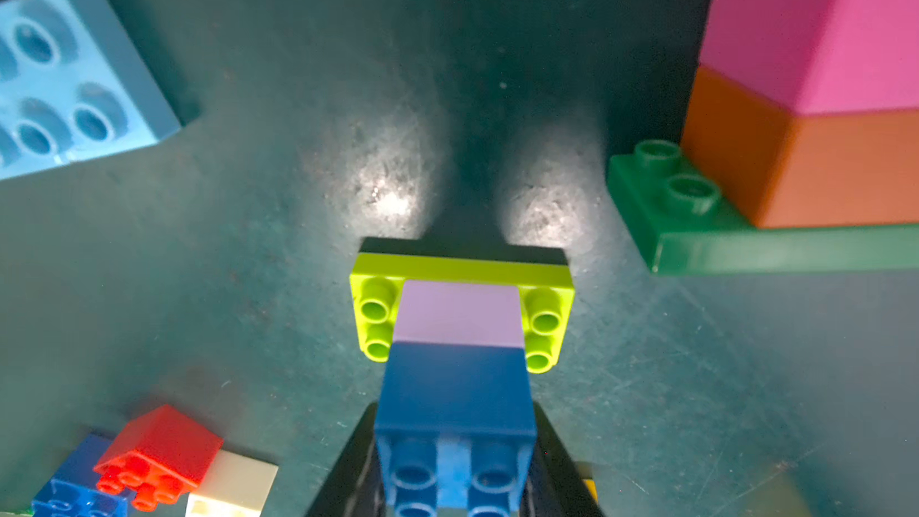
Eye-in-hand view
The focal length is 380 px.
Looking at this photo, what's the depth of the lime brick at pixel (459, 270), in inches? About 4.2 inches.
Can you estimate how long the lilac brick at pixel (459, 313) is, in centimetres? close to 3.0 centimetres
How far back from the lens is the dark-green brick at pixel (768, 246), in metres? It's roughly 0.065 metres from the lens.
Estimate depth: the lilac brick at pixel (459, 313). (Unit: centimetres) Around 9.1 centimetres.
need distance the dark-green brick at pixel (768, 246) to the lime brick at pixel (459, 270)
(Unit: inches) Straight line: 2.6 inches.
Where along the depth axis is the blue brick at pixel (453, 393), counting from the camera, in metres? 0.074 metres.
